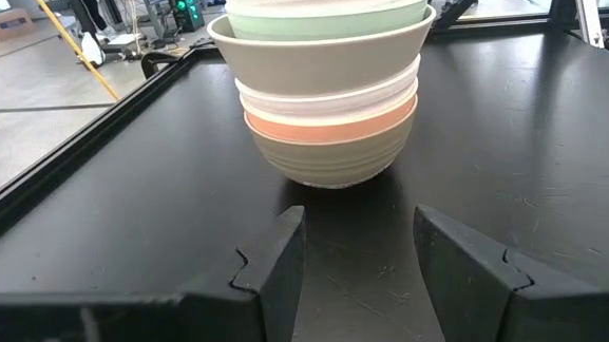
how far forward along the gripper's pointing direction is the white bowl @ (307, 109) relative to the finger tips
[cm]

13.7 cm

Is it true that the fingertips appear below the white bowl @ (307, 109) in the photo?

Yes

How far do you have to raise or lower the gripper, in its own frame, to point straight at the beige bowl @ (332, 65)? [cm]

Up 4.0 cm

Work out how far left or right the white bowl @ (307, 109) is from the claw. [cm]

Left 2.6 cm

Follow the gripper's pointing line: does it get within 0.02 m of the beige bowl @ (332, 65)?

No

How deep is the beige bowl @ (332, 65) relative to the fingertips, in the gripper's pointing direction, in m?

0.121 m

